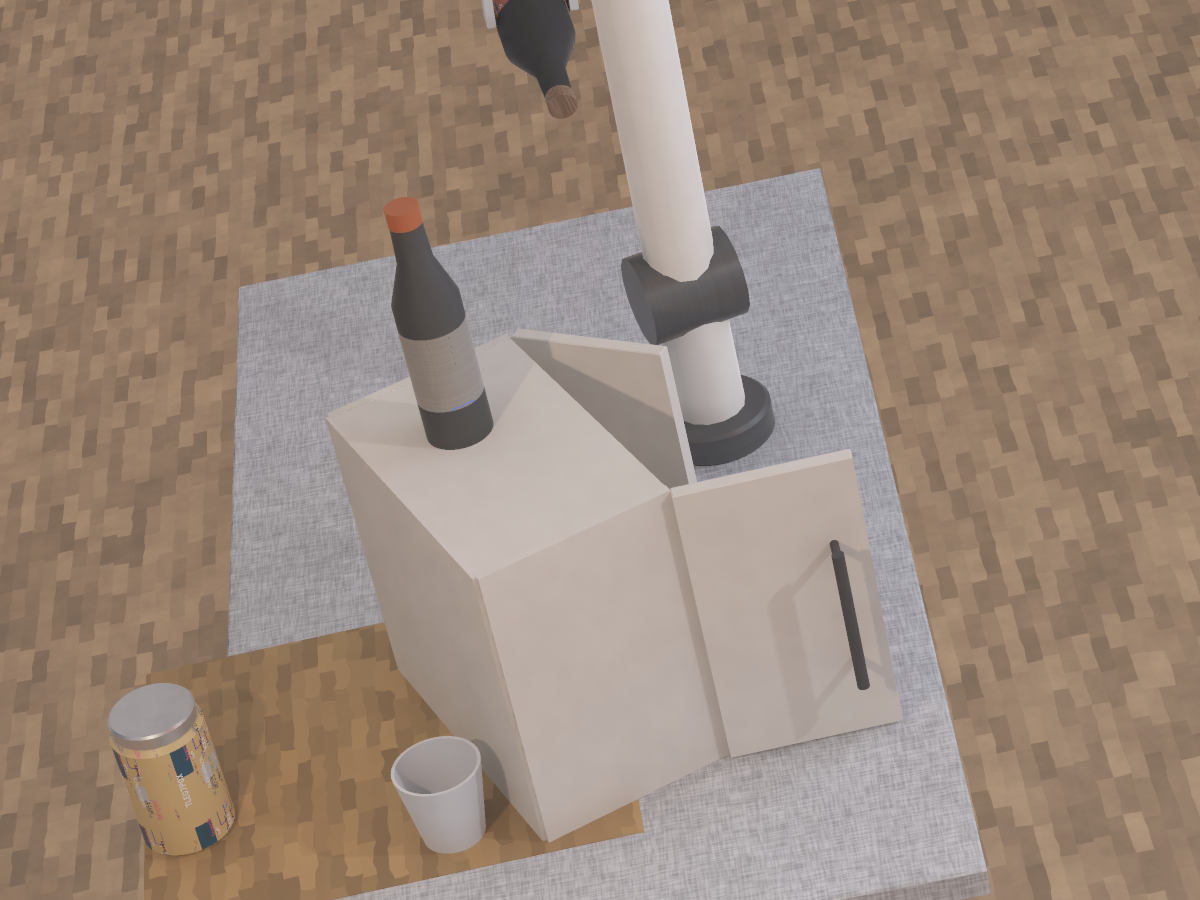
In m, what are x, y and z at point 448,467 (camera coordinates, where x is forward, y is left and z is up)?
(3.123, 0.131, -0.015)

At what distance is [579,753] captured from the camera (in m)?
3.11

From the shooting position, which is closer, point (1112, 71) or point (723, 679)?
point (723, 679)

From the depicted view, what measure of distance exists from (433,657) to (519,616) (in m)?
0.24

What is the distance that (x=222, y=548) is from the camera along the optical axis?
5.16 metres

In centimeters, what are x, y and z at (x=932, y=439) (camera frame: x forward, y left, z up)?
(504.1, -46.3, 1.5)

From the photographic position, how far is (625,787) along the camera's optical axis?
3.15m

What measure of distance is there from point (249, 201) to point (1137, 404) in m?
1.67

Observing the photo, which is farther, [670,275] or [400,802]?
[670,275]

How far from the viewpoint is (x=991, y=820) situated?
14.328 ft

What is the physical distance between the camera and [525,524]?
3.03 meters

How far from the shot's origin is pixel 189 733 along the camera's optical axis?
3.16m

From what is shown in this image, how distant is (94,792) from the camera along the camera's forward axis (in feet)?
15.61

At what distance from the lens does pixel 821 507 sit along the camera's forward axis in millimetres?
3043

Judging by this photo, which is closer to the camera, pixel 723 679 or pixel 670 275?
pixel 723 679

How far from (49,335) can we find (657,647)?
9.280ft

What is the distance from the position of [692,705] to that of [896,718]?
0.598ft
